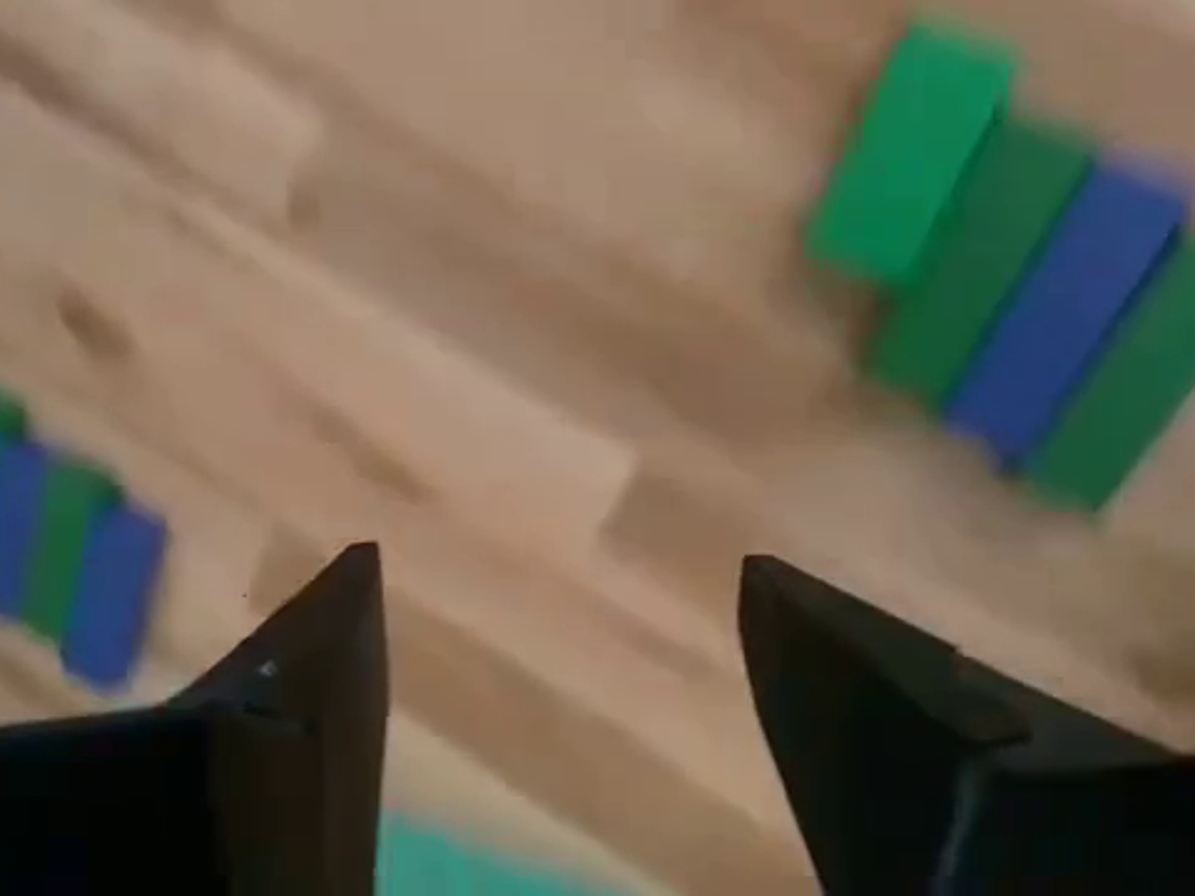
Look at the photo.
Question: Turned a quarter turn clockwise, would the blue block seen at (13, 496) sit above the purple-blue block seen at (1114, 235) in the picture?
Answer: Yes

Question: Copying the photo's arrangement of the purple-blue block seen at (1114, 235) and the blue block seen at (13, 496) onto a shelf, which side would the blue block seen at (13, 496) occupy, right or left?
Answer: Left

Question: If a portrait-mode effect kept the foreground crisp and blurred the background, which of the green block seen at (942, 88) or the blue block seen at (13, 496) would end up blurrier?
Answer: The blue block

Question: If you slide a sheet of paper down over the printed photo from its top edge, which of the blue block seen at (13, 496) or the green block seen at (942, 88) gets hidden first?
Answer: The green block

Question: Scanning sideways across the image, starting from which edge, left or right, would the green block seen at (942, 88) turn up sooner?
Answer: Right

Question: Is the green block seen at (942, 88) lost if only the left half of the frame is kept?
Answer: Yes

